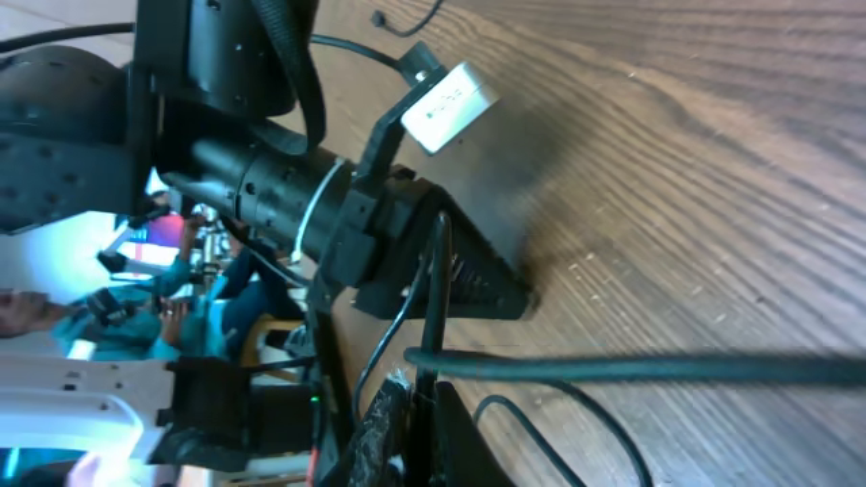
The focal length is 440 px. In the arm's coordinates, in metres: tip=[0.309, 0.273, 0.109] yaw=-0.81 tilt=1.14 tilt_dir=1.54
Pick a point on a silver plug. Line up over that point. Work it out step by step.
Silver plug: at (451, 104)
Where the gripper would land: (708, 389)
Gap right in the image ~ -0.055 m
Gap up in the image ~ 0.120 m
Image right, in the arm's axes = (cos(yaw), sin(yaw)) = (cos(-0.81), sin(-0.81)) = (0.689, -0.724)
Image up, in the arm's axes = (-sin(yaw), cos(yaw)) = (0.724, 0.689)
Move = gap right * image right + gap up * image up = -0.055 * (0.689, -0.724) + 0.120 * (0.724, 0.689) = (0.049, 0.122) m
Target = tip + move = (0.309, 0.273) + (0.049, 0.122) = (0.358, 0.395) m
Length of the move = sqrt(0.049**2 + 0.122**2) = 0.131 m
Lined up to begin with (within 0.02 m)? 0.131 >= 0.02, so no
